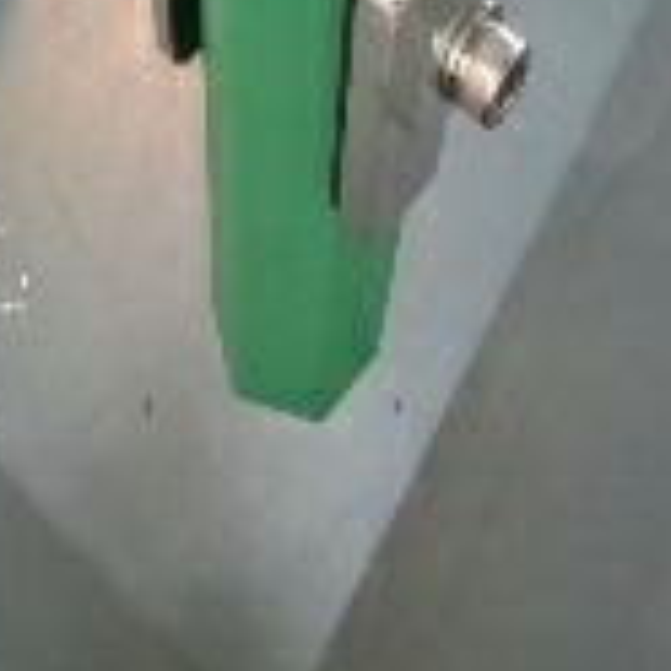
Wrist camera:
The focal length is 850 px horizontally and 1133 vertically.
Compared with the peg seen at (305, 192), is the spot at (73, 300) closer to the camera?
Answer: No
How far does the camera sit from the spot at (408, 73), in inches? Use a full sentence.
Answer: The spot at (408, 73) appears at a camera distance of 4.4 in.
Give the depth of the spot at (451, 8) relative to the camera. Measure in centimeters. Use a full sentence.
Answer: The spot at (451, 8) appears at a camera distance of 10.8 cm.
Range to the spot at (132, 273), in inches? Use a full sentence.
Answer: The camera is separated from the spot at (132, 273) by 12.7 in.
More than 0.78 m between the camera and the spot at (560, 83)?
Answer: No
